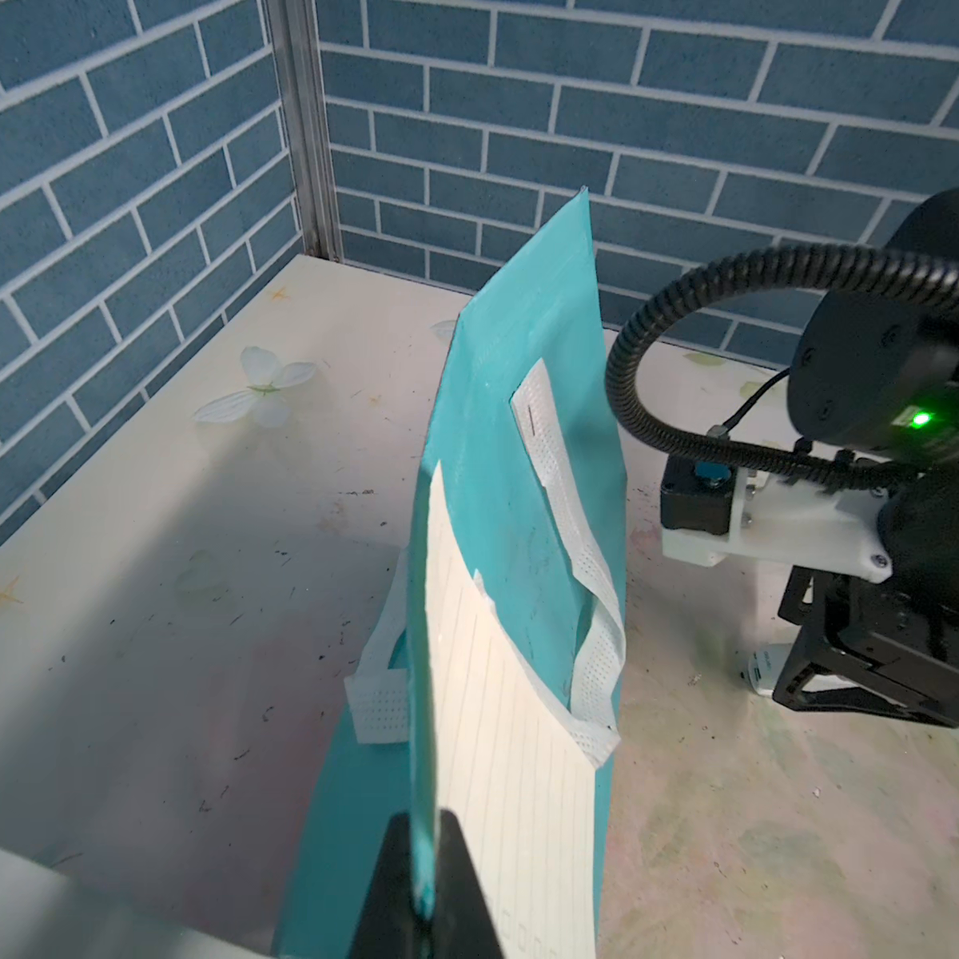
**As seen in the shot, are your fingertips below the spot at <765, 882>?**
no

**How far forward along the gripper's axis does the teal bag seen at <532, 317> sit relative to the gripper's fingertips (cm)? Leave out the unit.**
12.3

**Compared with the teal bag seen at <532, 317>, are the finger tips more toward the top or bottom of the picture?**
bottom

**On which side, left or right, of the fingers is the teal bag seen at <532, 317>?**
right

